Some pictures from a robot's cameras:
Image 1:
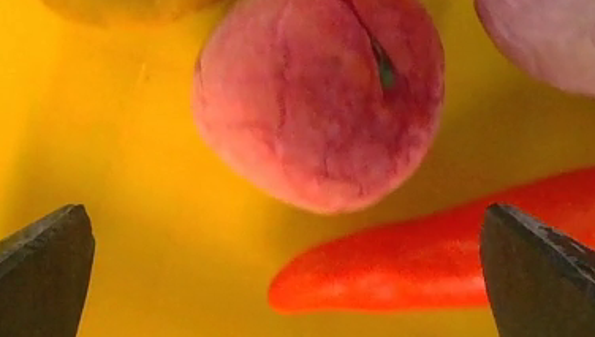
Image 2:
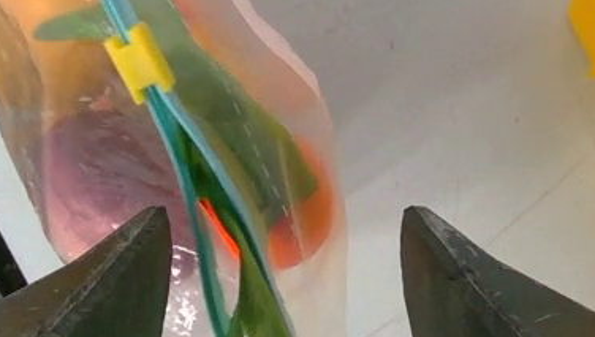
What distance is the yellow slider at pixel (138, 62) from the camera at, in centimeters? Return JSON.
{"estimate_cm": 13.8}
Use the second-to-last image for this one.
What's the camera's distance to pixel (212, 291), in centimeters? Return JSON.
{"estimate_cm": 22.8}
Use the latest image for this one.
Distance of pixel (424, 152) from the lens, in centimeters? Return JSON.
{"estimate_cm": 37.4}
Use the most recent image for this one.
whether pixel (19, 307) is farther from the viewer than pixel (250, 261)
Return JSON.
{"estimate": false}
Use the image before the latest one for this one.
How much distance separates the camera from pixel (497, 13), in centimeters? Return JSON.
{"estimate_cm": 15.1}
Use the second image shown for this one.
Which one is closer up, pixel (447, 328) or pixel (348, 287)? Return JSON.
{"estimate": "pixel (447, 328)"}
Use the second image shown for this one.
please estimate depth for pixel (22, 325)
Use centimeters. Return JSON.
{"estimate_cm": 8.2}
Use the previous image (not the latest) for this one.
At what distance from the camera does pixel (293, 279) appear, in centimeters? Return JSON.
{"estimate_cm": 20.1}
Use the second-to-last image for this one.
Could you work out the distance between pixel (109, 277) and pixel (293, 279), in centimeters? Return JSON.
{"estimate_cm": 7.1}
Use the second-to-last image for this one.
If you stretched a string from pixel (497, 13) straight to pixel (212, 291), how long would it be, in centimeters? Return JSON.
{"estimate_cm": 13.0}
